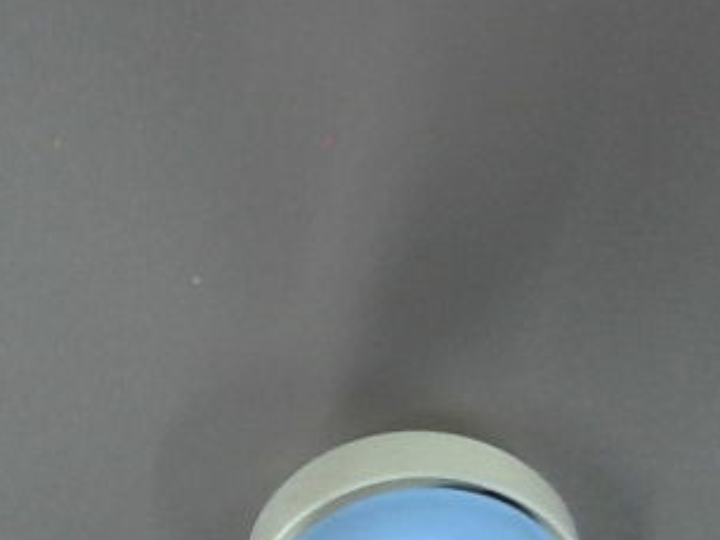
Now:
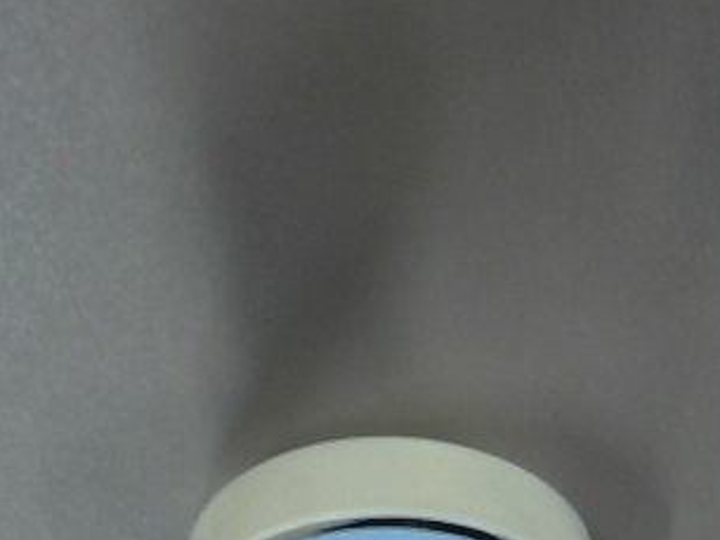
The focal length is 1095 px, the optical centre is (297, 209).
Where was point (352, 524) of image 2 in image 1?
[436, 485]
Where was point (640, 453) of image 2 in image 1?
[635, 496]
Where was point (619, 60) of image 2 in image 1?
[714, 176]
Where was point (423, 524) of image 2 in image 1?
[489, 494]
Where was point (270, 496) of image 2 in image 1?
[367, 457]
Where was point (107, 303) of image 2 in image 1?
[304, 264]
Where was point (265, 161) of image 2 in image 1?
[465, 183]
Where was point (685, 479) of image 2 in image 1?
[660, 528]
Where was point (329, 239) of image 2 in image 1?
[484, 255]
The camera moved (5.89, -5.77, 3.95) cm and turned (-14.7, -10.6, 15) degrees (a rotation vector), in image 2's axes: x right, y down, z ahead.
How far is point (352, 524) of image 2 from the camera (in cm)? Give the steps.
In image 1: (436, 485)
Lens distortion: small
Without the rotation = (436, 485) rotated by (14.7, 10.6, -15) degrees = (674, 134)
Shift in y = 134 - 524 = -390 px
Pixels from centre = 134 - 209 = -75 px
Depth = (focal length * move down - pixels from centre * move ahead) / shift = (1095 * (-5.77) - (-75) * 3.95) / (-390) = (-6318.15 - (-296.25)) / (-390) = -6021.9 / (-390) = 15.4 cm
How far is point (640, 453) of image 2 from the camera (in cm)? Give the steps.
In image 1: (635, 496)
Lens distortion: small
Without the rotation = (635, 496) rotated by (14.7, 10.6, -15) degrees = (892, 93)
Shift in y = 93 - 453 = -360 px
Pixels from centre = 93 - 209 = -116 px
Depth = (focal length * move down - pixels from centre * move ahead) / shift = (1095 * (-5.77) - (-116) * 3.95) / (-360) = (-6318.15 - (-458.2)) / (-360) = -5859.95 / (-360) = 16.3 cm
